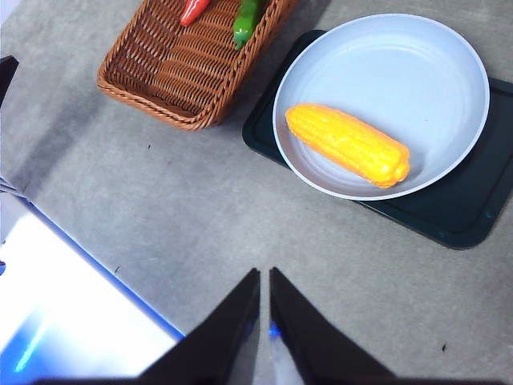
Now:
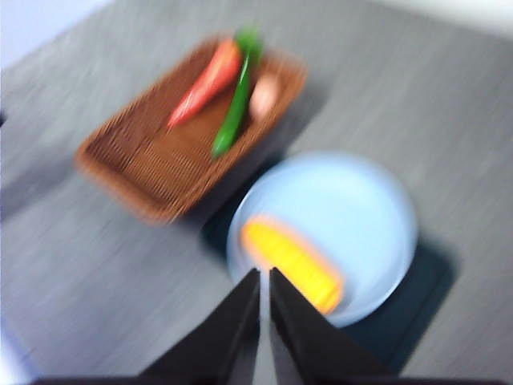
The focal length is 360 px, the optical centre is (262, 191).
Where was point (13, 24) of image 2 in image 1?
out of view
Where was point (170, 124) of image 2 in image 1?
[186, 19]
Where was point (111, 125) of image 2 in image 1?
[124, 37]
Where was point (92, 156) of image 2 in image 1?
[115, 75]
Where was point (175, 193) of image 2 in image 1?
[209, 96]
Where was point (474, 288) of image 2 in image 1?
out of view
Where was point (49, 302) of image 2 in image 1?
[119, 225]
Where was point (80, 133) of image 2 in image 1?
[100, 58]
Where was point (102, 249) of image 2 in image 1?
[153, 168]
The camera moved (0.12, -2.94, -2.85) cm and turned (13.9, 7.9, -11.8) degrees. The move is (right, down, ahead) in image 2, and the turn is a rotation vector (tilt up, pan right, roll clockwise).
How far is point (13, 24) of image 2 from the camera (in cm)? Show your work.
Same point in image 1: out of view, so can't triangulate
Depth by eye ≈ 70.4 cm
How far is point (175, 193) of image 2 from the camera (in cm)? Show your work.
Same point in image 1: (209, 96)
Lens distortion: small
Without the rotation = (209, 96) rotated by (-13.9, -7.9, 11.8) degrees = (172, 170)
Parallax in y = 170 - 193 = -23 px
Pixels from centre = 170 - 191 = -21 px
Depth = (focal length × move down - pixels from centre × move ahead) / parallax = (360 × (-2.94) - (-21) × (-2.85)) / (-23) = (-1058.4 - 59.85) / (-23) = -1118.25 / (-23) = 48.6 cm
